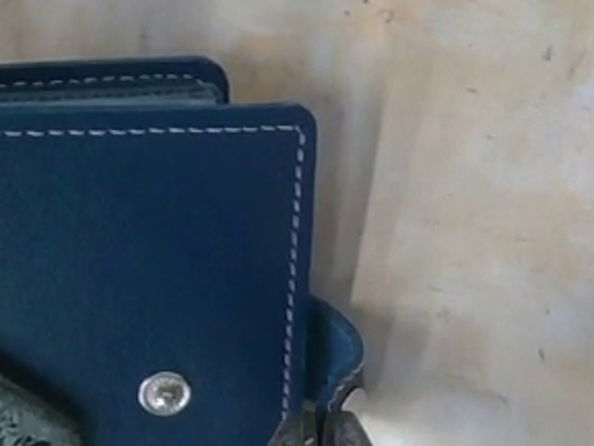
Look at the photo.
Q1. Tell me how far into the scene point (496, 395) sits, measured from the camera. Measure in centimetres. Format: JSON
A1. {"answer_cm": 15.6}

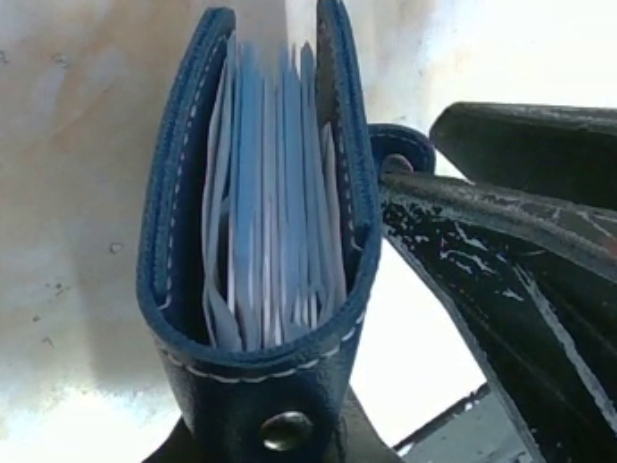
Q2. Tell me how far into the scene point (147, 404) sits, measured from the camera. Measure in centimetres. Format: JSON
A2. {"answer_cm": 17.8}

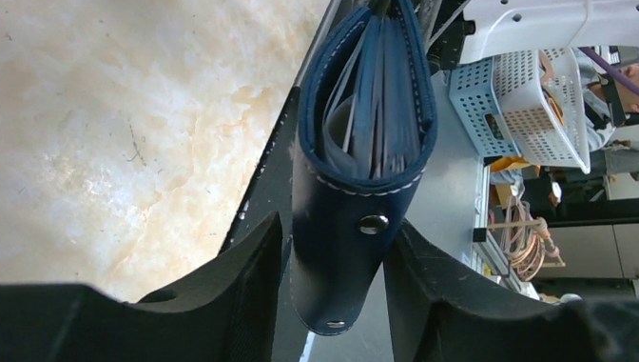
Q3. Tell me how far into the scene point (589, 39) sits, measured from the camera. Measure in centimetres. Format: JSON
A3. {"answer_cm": 36.2}

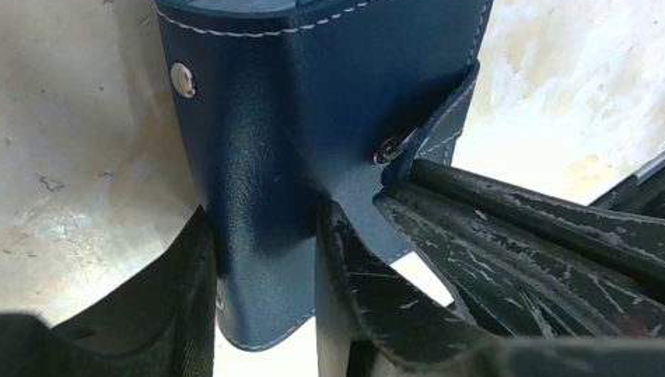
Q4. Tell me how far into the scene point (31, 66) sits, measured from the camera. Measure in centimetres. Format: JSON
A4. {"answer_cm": 10.0}

